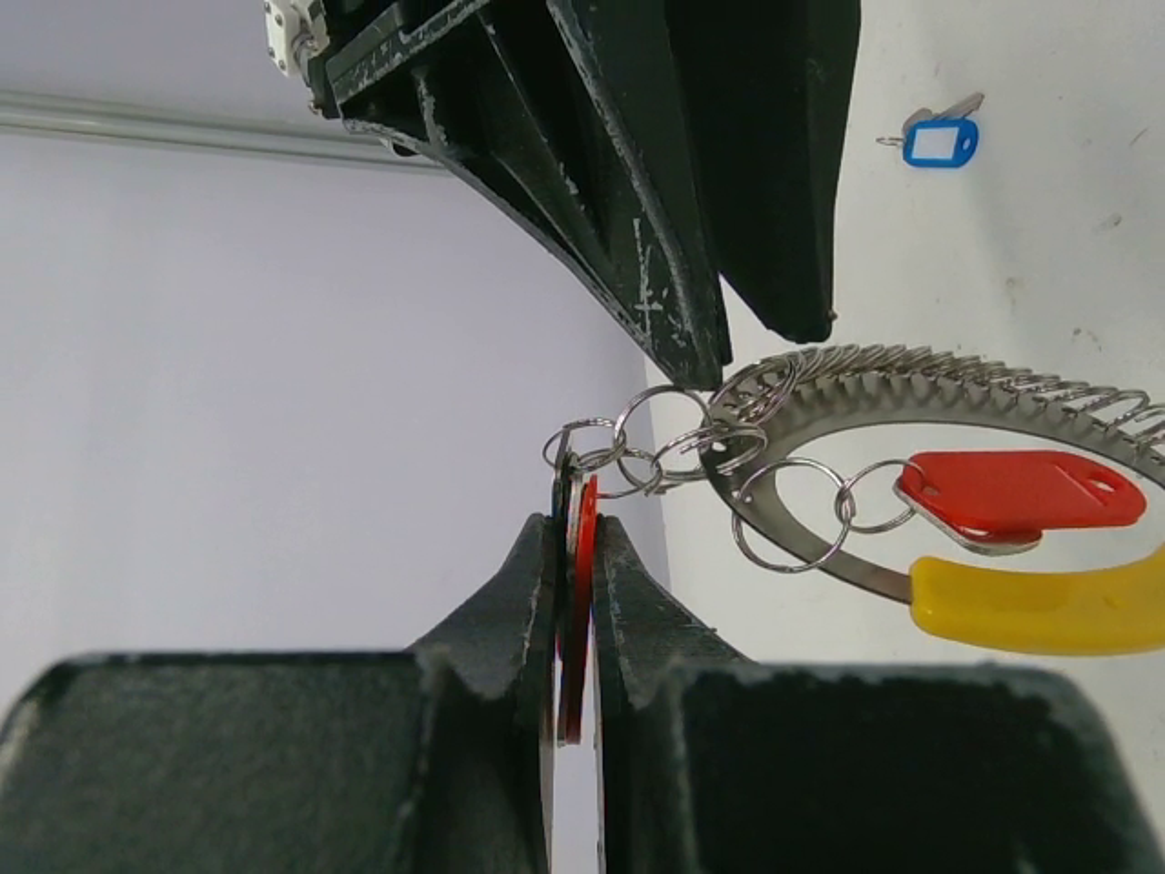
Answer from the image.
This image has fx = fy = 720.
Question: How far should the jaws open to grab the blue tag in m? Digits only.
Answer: 0.023

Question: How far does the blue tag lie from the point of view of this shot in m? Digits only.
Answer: 0.354

